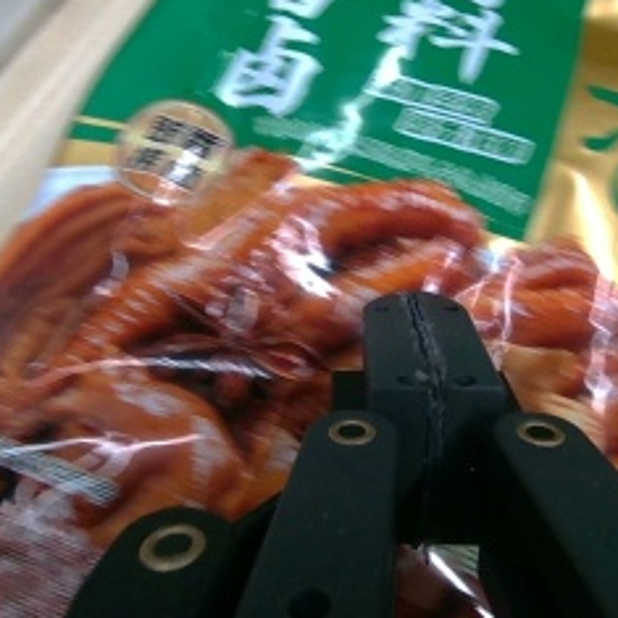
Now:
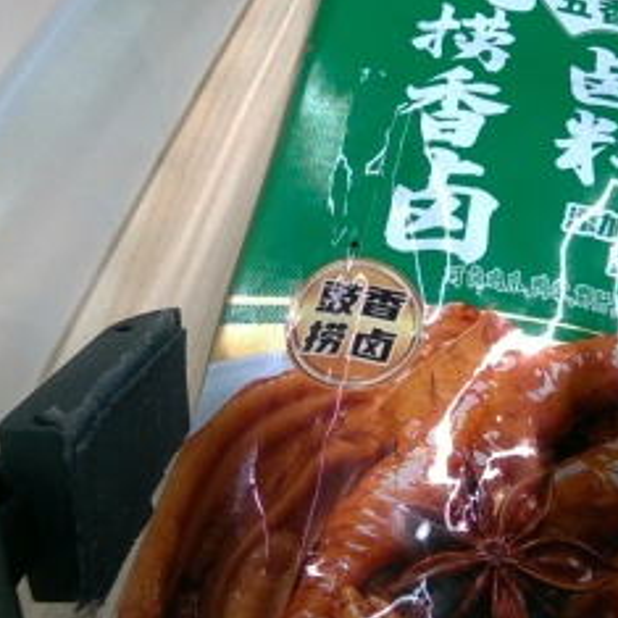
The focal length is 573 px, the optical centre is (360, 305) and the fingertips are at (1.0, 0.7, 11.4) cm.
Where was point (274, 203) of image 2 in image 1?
[135, 49]
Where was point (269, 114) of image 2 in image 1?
out of view
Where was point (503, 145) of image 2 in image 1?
[344, 20]
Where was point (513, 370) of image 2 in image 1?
[292, 205]
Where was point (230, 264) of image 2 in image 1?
[88, 89]
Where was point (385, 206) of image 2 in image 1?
[224, 63]
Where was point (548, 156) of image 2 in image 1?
[374, 30]
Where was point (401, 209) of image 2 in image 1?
[235, 67]
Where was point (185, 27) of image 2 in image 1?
out of view
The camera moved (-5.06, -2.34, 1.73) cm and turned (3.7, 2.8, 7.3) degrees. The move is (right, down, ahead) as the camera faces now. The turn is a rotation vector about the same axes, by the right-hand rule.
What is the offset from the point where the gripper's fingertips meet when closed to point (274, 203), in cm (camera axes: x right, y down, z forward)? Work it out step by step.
Match in image 1: (135, 49)
Lens distortion: small
With the camera's turn undone = (135, 49) rotated by (-3.7, -2.8, -7.3) degrees = (80, 119)
Shift in x = 80 − 274 = -194 px
Pixels from centre = 80 − 360 = -280 px
Depth = (focal length × move right − pixels from centre × move ahead) ÷ shift = (573 × (-5.06) − (-280) × 1.73) ÷ (-194) = (-2899.38 − (-484.4)) ÷ (-194) = -2414.98 ÷ (-194) = 12.4 cm
Right of the camera = (x − centre x) × depth ÷ focal length = (274 − 360) × 12.4 ÷ 573 = -1.9 cm
Down from the camera = (y − centre y) × depth ÷ focal length = (203 − 305) × 12.4 ÷ 573 = -2.2 cm
Offset = (right, down, depth) − fingertips = (-1.9, -2.2, 12.4) − (1.0, 0.7, 11.4) = (-2.9, -2.9, 1.0) cm
Between the fingers? no
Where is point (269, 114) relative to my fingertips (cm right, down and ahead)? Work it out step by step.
Match in image 1: out of view, so can't triangulate
Estimated depth ≈ 14.0 cm
Right of the camera = (x − centre x) × depth ÷ focal length = (269 − 360) × 14.0 ÷ 573 = -2.2 cm
Down from the camera = (y − centre y) × depth ÷ focal length = (114 − 305) × 14.0 ÷ 573 = -4.7 cm
Offset = (right, down, depth) − fingertips = (-2.2, -4.7, 14.0) − (1.0, 0.7, 11.4) = (-3.2, -5.4, 2.6) cm
Between the fingers? no
